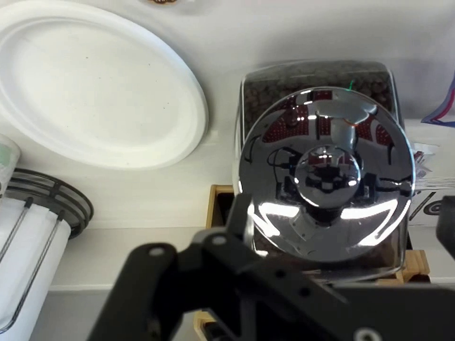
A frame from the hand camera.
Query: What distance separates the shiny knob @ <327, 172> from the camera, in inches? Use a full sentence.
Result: The shiny knob @ <327, 172> appears at a camera distance of 9.4 in.
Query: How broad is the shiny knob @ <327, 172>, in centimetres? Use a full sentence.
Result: To fit around the shiny knob @ <327, 172>, the fingers should spread 4.4 cm.
